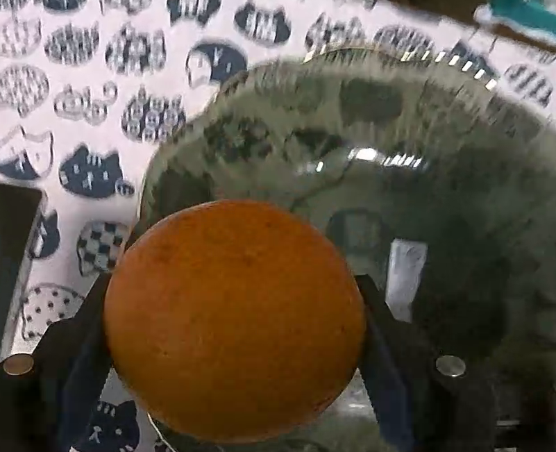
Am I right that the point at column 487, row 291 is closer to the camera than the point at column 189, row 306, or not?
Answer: no
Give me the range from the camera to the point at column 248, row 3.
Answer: about 262 mm
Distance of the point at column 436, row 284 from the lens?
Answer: about 226 mm
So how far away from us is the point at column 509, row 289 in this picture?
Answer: about 217 mm
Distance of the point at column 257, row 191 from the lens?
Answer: about 240 mm
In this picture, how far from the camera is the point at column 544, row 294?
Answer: about 209 mm
